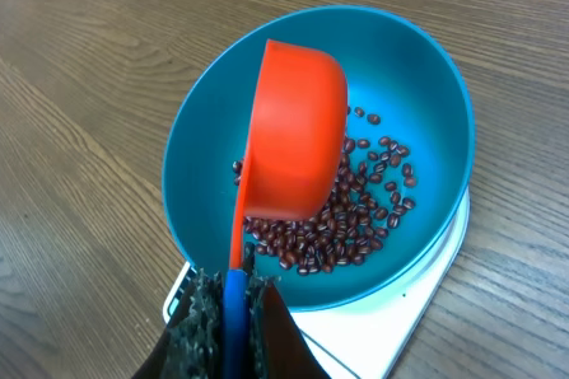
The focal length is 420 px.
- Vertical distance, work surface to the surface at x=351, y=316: 1.0 inches
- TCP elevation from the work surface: 7.7 inches
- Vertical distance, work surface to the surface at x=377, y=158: 1.7 inches
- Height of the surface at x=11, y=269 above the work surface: 0.0 inches
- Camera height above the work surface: 11.2 inches
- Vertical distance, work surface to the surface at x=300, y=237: 1.7 inches
